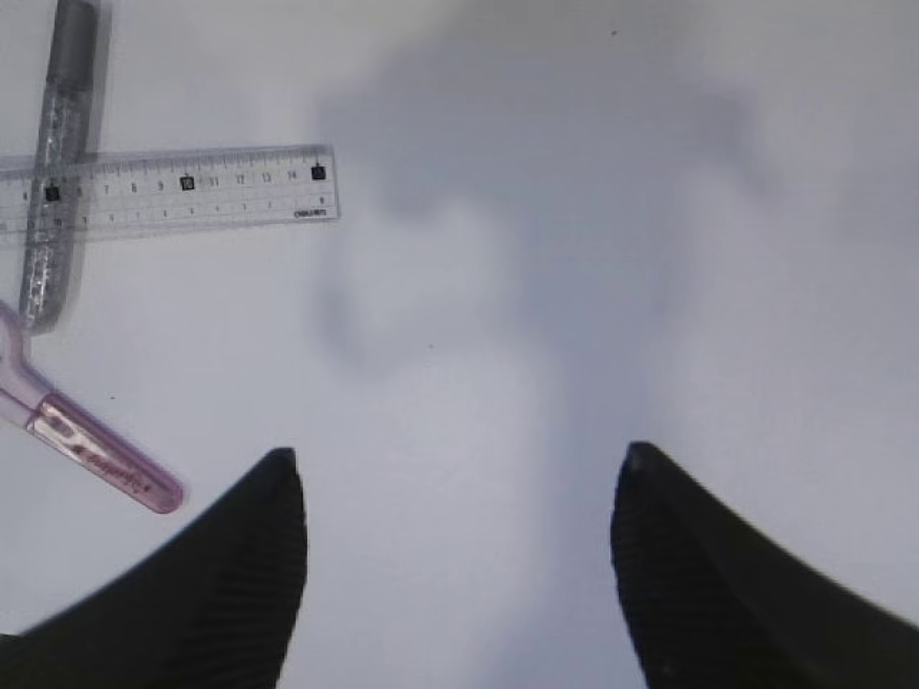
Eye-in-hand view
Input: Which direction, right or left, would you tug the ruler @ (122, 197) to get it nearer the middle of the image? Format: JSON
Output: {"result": "right"}
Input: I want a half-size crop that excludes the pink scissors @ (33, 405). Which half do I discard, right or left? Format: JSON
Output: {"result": "left"}
